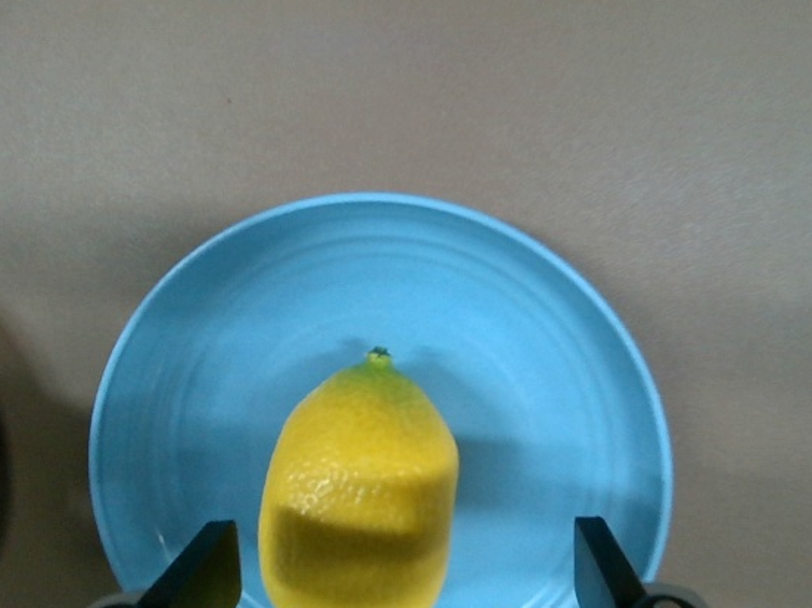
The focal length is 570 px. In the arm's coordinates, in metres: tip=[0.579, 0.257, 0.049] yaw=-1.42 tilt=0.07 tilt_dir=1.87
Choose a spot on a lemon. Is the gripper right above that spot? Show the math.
Lemon: at (360, 501)
Where the gripper would land: (408, 526)
Error right in the image ~ -0.011 m
Error up in the image ~ 0.012 m
Image right, in the arm's axes = (cos(yaw), sin(yaw)) = (cos(-1.42), sin(-1.42)) = (0.150, -0.989)
Image up, in the arm's axes = (-sin(yaw), cos(yaw)) = (0.989, 0.150)
Move = error right * image right + error up * image up = -0.011 * (0.150, -0.989) + 0.012 * (0.989, 0.150) = (0.010, 0.013) m
Target = tip + move = (0.579, 0.257) + (0.010, 0.013) = (0.589, 0.270) m
Length of the move = sqrt(0.010**2 + 0.013**2) = 0.016 m
Lined up (within 0.02 m)? 0.016 < 0.02, so yes
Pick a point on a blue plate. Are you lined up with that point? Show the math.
Blue plate: at (560, 361)
Where the gripper would land: (408, 526)
Error right in the image ~ 0.049 m
Error up in the image ~ 0.040 m
Image right, in the arm's axes = (cos(yaw), sin(yaw)) = (cos(-1.42), sin(-1.42)) = (0.150, -0.989)
Image up, in the arm's axes = (-sin(yaw), cos(yaw)) = (0.989, 0.150)
Move = error right * image right + error up * image up = 0.049 * (0.150, -0.989) + 0.040 * (0.989, 0.150) = (0.047, -0.042) m
Target = tip + move = (0.579, 0.257) + (0.047, -0.042) = (0.626, 0.215) m
Length of the move = sqrt(0.047**2 + (-0.042)**2) = 0.063 m
Lined up (within 0.02 m)? 0.063 >= 0.02, so no
